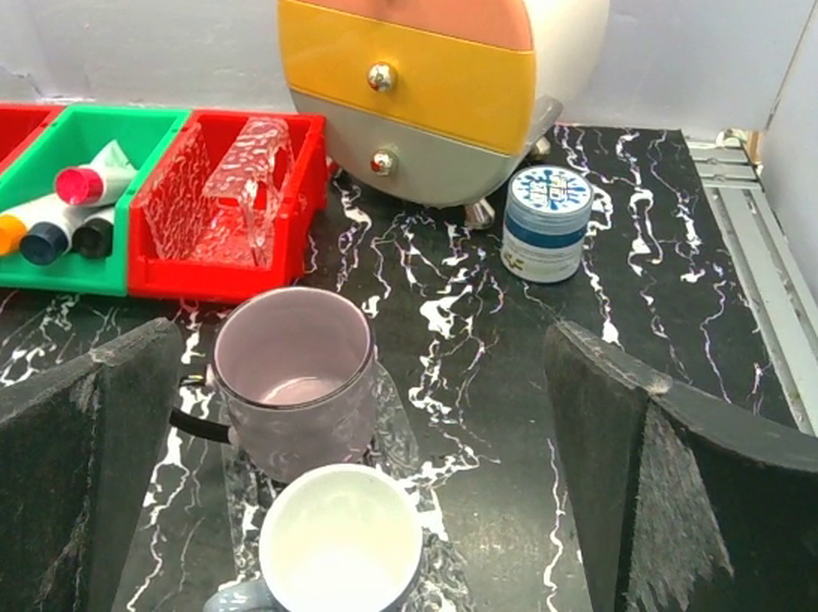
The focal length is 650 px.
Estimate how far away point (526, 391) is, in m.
0.438
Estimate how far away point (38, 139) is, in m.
0.544
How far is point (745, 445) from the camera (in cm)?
7.5
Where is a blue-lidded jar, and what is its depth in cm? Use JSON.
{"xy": [552, 192], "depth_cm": 48.7}
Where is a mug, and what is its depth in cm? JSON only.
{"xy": [295, 368], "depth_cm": 42.7}
